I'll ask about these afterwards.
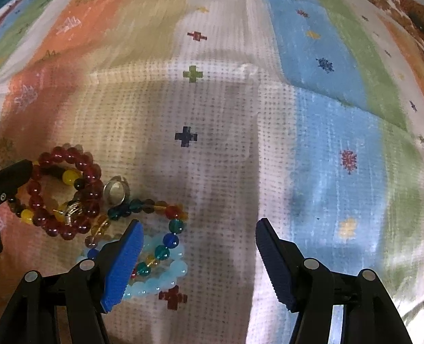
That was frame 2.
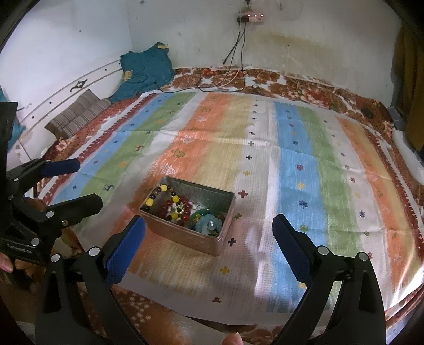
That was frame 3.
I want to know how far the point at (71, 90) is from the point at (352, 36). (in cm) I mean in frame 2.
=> 38.6
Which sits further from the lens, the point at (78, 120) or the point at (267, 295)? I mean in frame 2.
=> point at (78, 120)
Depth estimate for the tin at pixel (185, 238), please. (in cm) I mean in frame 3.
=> 24.1
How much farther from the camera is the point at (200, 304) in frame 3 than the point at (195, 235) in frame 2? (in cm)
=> 4.7
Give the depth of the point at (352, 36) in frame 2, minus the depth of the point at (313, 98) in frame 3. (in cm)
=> -48.9
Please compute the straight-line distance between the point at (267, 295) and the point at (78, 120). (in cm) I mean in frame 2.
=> 20.3
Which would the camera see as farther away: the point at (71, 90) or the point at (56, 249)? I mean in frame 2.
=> point at (71, 90)
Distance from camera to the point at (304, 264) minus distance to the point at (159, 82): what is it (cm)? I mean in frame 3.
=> -82.0
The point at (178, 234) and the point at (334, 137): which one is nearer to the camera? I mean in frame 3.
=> point at (178, 234)
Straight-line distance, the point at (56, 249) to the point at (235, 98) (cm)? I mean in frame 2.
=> 18.8
